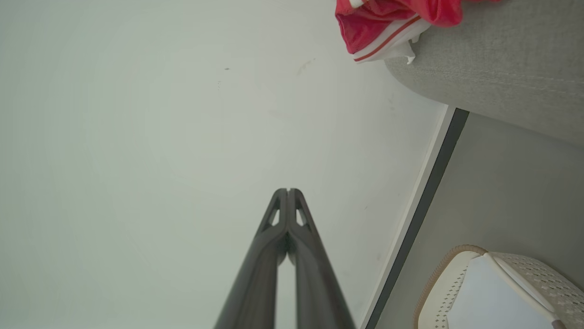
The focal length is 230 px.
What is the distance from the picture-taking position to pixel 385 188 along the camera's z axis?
63.8 centimetres

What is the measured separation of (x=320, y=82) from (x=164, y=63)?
0.33 meters

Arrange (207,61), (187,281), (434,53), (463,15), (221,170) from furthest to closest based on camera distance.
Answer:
(187,281) > (221,170) > (207,61) > (434,53) > (463,15)

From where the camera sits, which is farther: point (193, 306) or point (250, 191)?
point (193, 306)

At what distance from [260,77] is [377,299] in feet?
2.73

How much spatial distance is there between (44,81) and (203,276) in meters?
0.65

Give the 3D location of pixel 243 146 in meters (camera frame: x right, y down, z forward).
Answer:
(-0.121, -0.043, 0.564)

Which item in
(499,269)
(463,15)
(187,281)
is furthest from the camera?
(187,281)

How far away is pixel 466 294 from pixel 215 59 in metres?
0.70

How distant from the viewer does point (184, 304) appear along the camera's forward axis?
76.7 centimetres

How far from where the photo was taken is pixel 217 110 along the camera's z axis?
528 mm

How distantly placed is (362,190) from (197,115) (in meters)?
0.46

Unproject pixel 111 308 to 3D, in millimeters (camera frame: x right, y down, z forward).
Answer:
(-649, 517, 752)

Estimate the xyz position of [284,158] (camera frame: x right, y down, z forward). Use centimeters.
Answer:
(-2.2, -1.4, 58.4)

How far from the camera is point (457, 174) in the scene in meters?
0.59

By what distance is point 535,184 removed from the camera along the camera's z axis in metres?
0.41

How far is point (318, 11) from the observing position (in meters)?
0.47

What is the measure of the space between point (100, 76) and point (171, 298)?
2.312 feet

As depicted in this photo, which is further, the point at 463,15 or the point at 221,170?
the point at 221,170

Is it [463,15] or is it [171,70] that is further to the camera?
[171,70]

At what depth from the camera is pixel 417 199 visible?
0.65m

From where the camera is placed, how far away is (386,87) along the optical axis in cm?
53.6

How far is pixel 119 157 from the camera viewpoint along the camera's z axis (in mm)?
550
